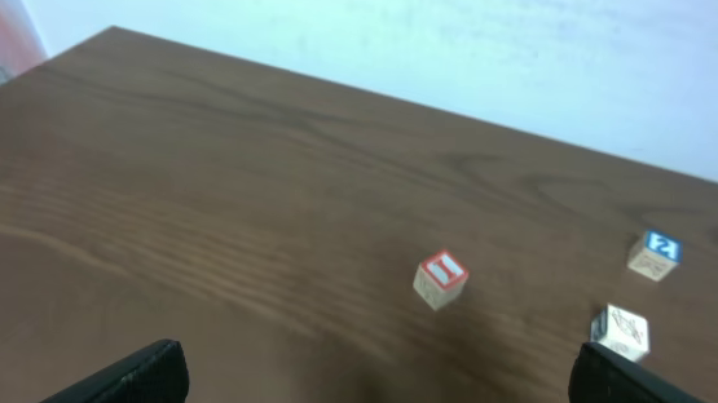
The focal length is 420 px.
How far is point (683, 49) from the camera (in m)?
0.460
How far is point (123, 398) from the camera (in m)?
0.074
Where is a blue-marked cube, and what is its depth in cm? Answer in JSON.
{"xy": [655, 252], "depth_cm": 37.3}
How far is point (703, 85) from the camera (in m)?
0.477
